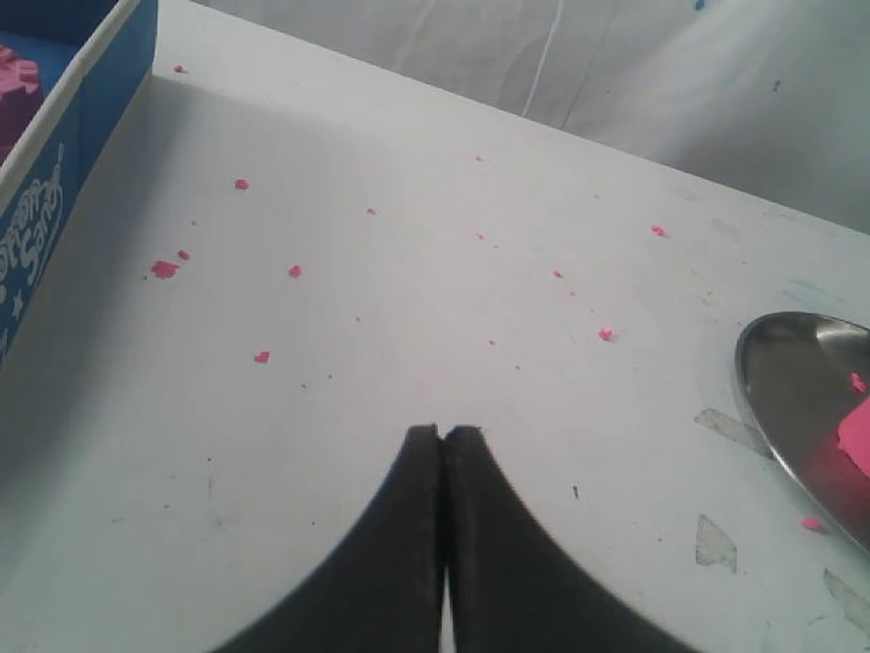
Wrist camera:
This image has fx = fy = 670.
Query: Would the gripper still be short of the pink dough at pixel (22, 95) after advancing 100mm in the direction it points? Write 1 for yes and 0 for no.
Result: 1
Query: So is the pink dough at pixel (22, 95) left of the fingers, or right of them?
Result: Left
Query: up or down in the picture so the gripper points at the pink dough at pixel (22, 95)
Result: Up
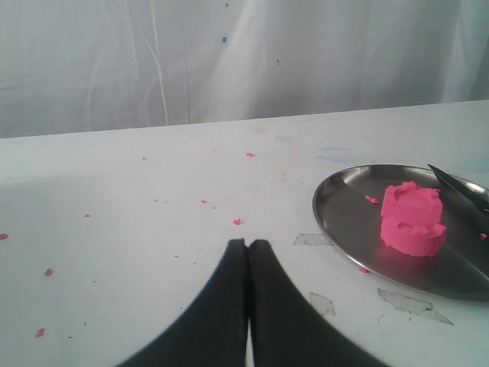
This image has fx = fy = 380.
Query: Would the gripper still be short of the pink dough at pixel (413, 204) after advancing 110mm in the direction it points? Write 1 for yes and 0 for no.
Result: 1
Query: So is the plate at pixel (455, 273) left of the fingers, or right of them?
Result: Right
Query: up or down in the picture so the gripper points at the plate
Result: Down
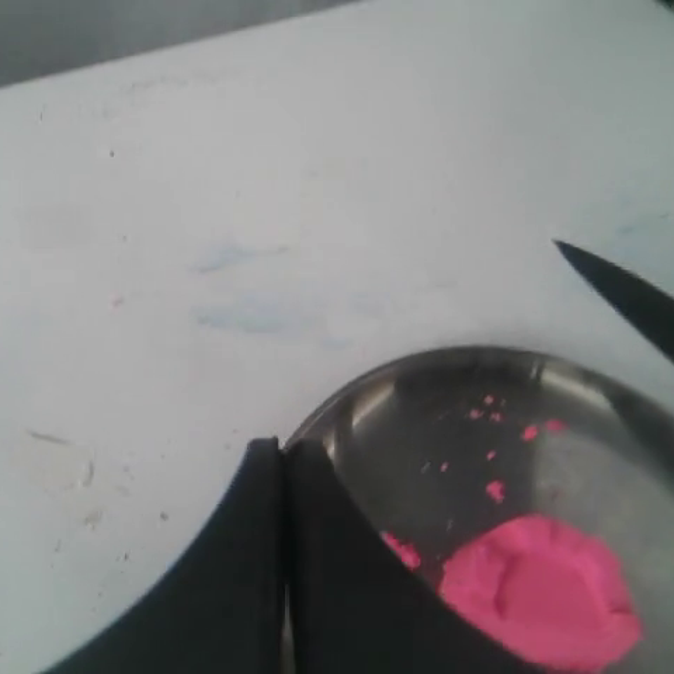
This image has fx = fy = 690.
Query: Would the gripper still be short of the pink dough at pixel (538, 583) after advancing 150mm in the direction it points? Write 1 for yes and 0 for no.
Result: 0
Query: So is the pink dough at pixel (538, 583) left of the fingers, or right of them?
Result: Right
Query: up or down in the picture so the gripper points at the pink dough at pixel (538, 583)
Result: Down
